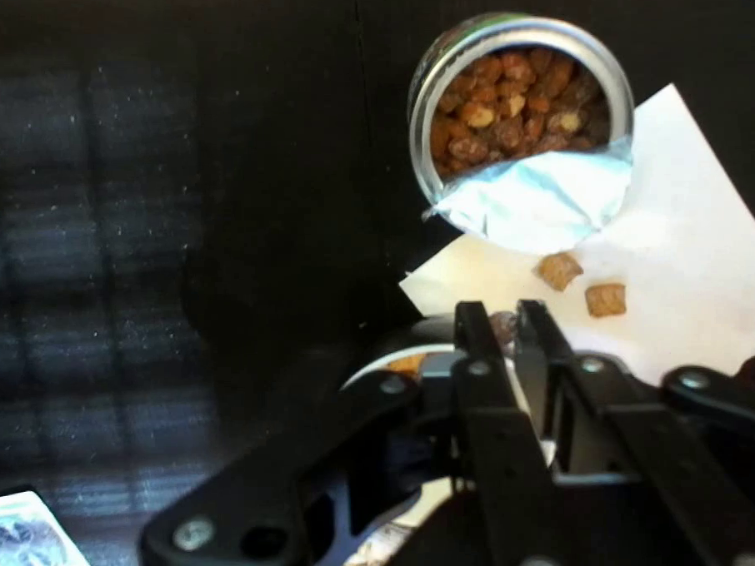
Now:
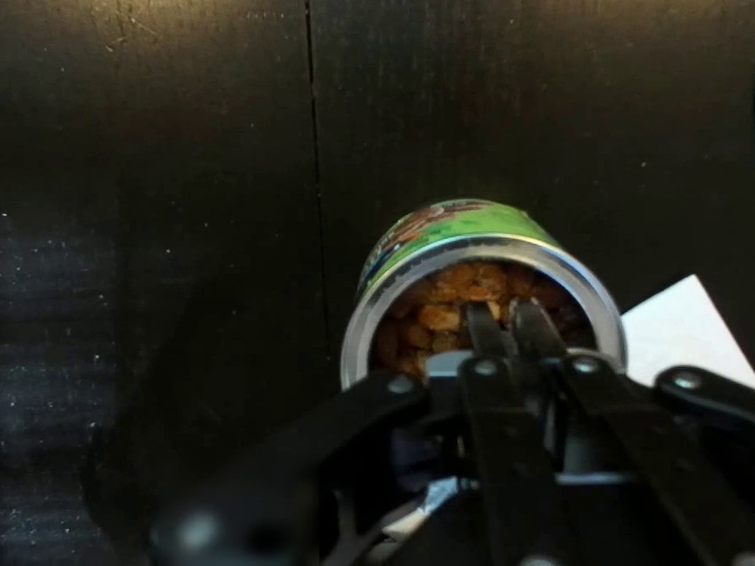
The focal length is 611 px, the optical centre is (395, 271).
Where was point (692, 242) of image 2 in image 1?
[672, 58]
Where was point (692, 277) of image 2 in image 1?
[671, 86]
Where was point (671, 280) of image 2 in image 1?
[654, 92]
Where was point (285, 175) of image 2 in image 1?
[331, 19]
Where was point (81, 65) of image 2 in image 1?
out of view
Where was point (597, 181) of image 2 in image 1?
[591, 8]
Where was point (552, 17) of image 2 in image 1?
out of view
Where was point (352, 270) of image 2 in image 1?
[390, 100]
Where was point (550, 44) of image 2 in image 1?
out of view
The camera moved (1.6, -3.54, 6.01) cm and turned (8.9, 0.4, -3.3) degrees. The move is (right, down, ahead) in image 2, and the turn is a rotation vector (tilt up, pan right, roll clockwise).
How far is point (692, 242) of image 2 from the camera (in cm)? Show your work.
Match in image 1: (672, 58)
Lens distortion: small
Without the rotation = (672, 58) rotated by (-8.9, -0.4, 3.3) degrees = (665, 175)
Disparity in y = 175 − 242 = -67 px
Pixels from centre = 175 − 271 = -96 px
Depth = (focal length × move down − pixels from centre × move ahead) / disparity = (611 × (-3.54) − (-96) × 6.01) / (-67) = (-2162.94 − (-576.96)) / (-67) = -1585.98 / (-67) = 23.7 cm
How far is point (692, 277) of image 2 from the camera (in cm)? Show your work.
Match in image 1: (671, 86)
Lens distortion: small
Without the rotation = (671, 86) rotated by (-8.9, -0.4, 3.3) degrees = (664, 201)
Disparity in y = 201 − 277 = -76 px
Pixels from centre = 201 − 271 = -70 px
Depth = (focal length × move down − pixels from centre × move ahead) / disparity = (611 × (-3.54) − (-70) × 6.01) / (-76) = (-2162.94 − (-420.7)) / (-76) = -1742.24 / (-76) = 22.9 cm
